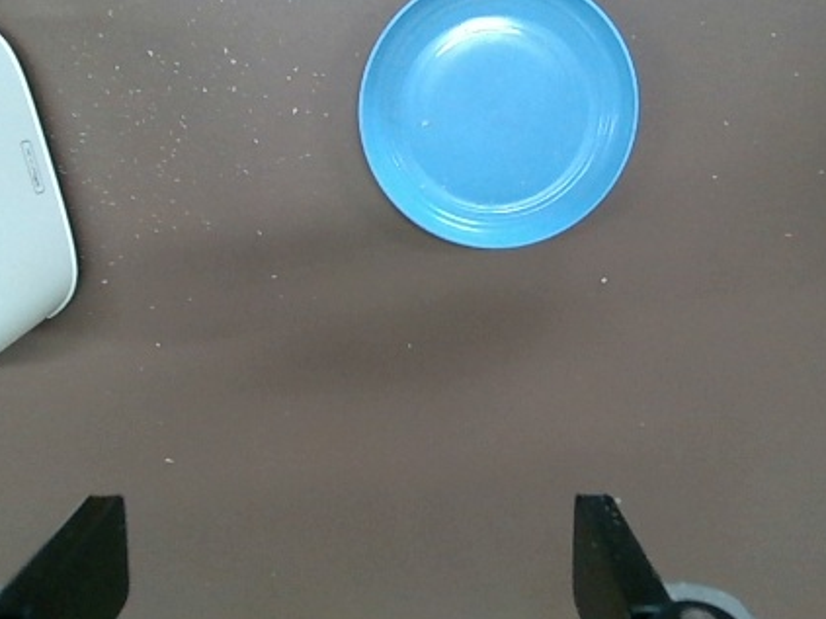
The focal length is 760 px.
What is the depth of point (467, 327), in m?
0.596
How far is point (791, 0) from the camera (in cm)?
54.5
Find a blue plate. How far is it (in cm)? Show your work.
Position in the image: (500, 81)
Edges: (360, 107), (637, 107)
Size in the image = 637 − 360 = 277 px
Physical size ≈ 19.7 cm
Distance from the camera = focal length × physical size ÷ size in the image = 760 × 19.7 ÷ 277 = 54.1 cm
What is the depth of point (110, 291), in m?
0.583
